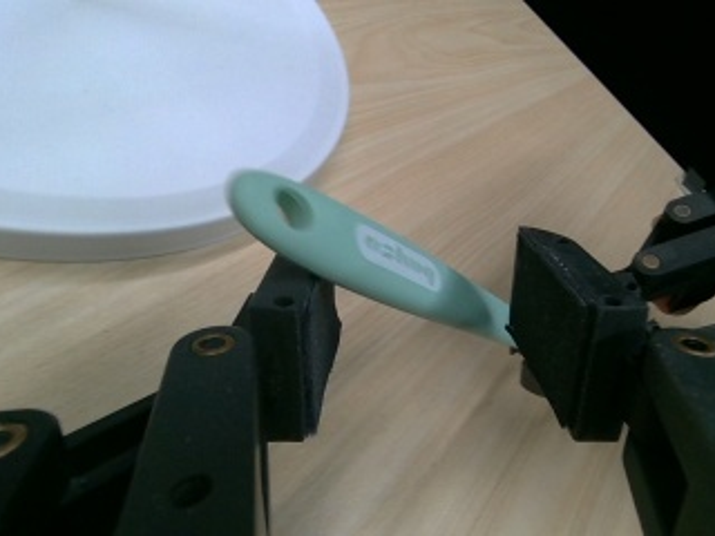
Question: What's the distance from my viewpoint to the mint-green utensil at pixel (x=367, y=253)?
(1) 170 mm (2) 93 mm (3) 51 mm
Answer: 2

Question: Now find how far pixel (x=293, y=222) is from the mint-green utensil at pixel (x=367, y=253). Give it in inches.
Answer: 0.6 in

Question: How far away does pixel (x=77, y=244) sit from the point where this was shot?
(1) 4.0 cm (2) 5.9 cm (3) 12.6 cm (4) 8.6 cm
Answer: 3

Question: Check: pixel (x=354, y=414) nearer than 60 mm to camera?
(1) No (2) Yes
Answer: 1

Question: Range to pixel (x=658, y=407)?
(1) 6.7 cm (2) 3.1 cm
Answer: 1

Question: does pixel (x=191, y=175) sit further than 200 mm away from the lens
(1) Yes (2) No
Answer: 2

